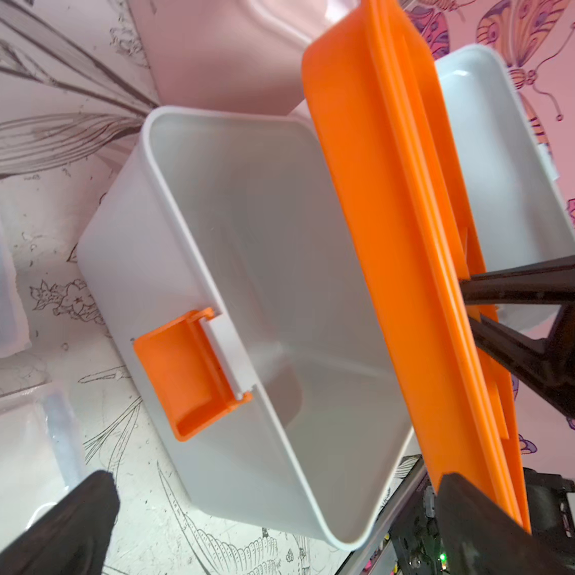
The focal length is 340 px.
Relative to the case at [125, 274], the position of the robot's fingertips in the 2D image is lower.
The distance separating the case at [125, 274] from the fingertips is 0.142 metres.
